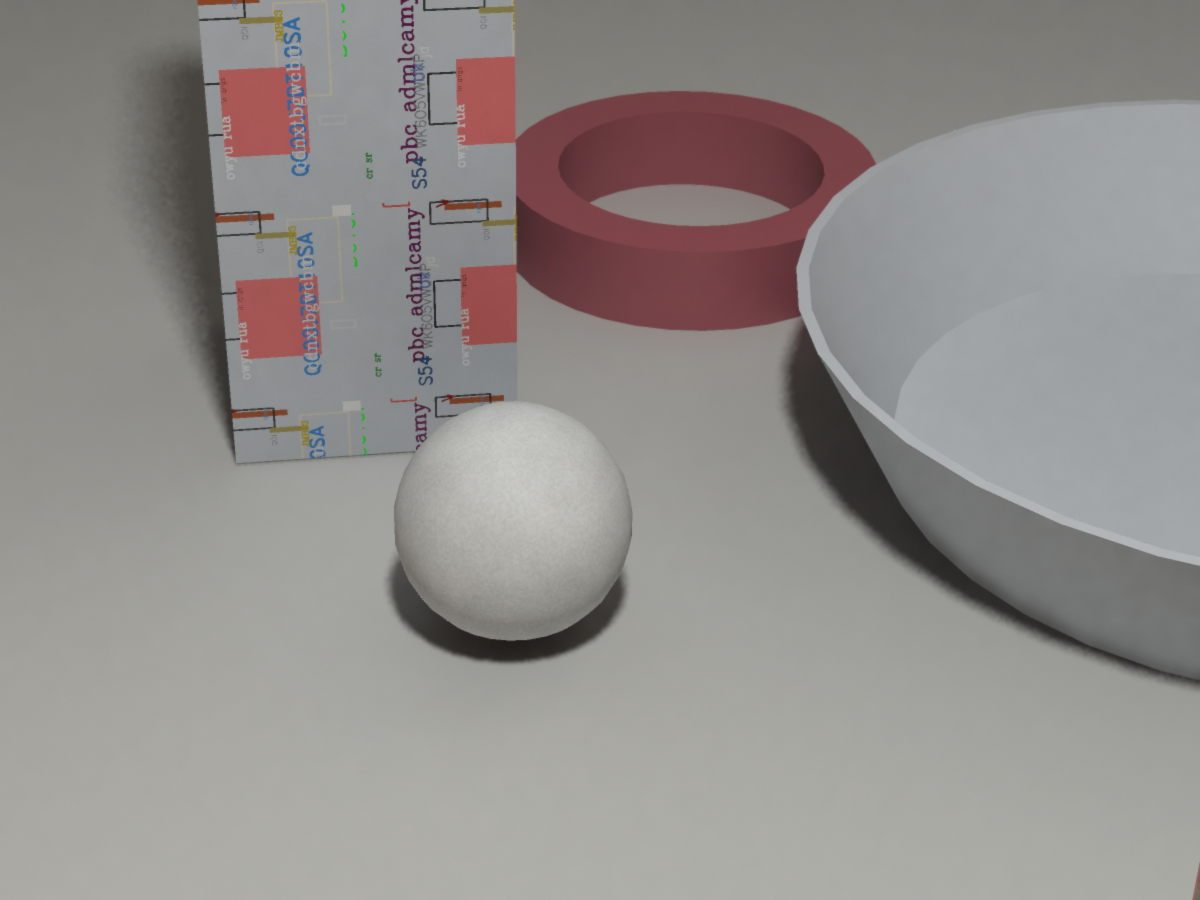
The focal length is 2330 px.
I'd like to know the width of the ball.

~0.051 meters

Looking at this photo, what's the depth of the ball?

~0.481 meters

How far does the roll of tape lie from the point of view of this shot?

~0.622 meters

